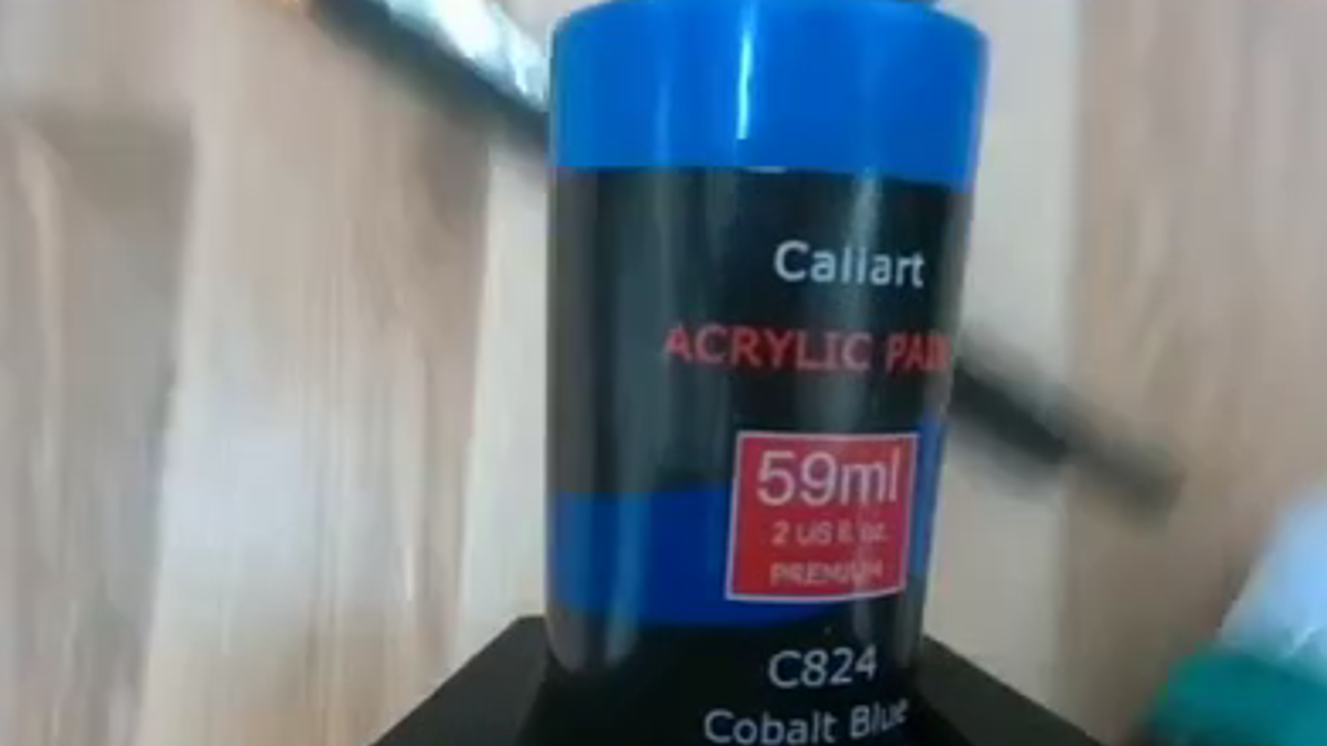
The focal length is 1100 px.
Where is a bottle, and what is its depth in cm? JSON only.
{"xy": [772, 79], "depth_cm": 7.4}
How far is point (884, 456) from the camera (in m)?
0.081
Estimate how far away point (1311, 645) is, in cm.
13.8
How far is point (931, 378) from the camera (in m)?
0.084
